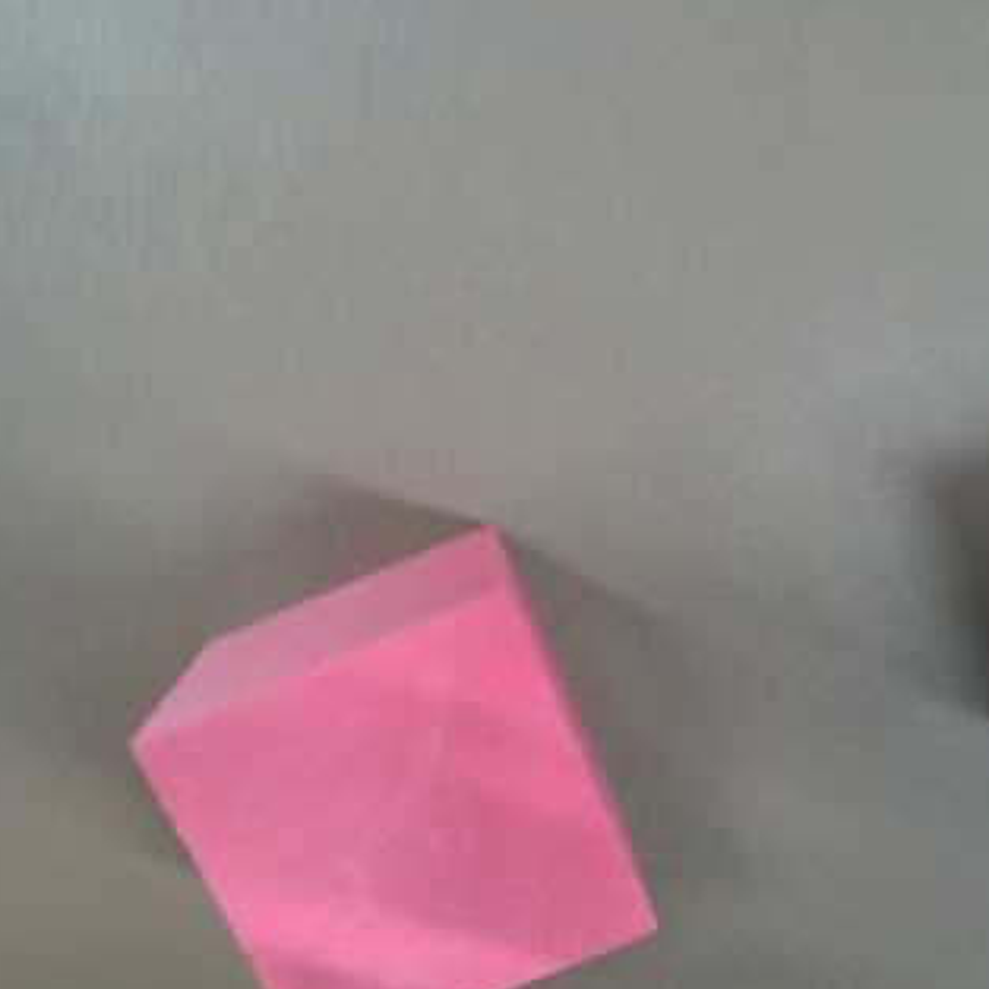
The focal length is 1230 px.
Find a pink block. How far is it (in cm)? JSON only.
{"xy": [374, 769], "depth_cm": 18.0}
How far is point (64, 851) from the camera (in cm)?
24.3
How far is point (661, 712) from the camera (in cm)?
24.3
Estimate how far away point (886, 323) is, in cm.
22.7
